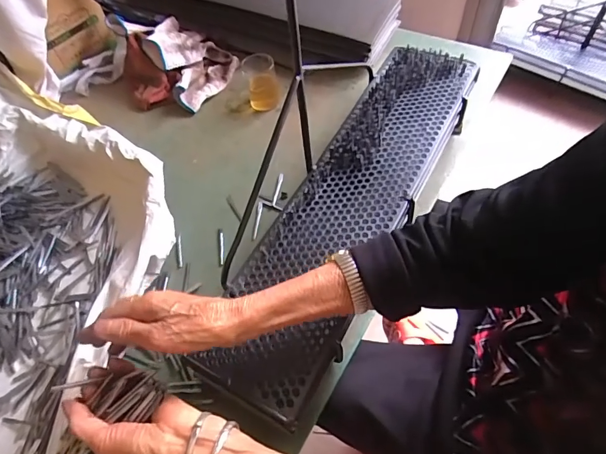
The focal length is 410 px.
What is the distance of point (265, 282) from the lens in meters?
0.486

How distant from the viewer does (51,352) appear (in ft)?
1.727

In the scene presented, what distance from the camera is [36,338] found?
0.544 m

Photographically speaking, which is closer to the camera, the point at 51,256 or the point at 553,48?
the point at 51,256

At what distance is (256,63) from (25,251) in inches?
19.15

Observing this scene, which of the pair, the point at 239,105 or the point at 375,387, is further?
the point at 239,105

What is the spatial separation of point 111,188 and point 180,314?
39.4cm

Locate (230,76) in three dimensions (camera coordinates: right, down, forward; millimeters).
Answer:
(-140, -293, 791)

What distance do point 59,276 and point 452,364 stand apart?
0.562 m

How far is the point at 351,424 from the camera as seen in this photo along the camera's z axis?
0.507 metres

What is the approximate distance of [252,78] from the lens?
73.3cm

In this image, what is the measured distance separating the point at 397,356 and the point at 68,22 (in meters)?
0.860

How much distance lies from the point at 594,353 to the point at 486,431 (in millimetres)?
179

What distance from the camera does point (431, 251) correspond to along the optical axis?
37.3 cm

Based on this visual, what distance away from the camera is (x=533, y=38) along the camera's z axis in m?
1.454

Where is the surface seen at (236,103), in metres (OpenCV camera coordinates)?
(-0.126, -0.236, 0.776)

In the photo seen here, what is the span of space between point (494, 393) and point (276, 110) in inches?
22.07

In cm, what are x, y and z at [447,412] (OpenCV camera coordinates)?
(17.1, 22.1, 48.4)

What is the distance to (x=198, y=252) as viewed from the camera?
1.990ft

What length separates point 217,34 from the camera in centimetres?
90.5

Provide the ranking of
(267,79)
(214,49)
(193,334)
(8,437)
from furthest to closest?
(214,49) > (267,79) > (8,437) > (193,334)

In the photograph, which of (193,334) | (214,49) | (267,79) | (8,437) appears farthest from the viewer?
(214,49)

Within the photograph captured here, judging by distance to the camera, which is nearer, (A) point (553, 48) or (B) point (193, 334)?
(B) point (193, 334)
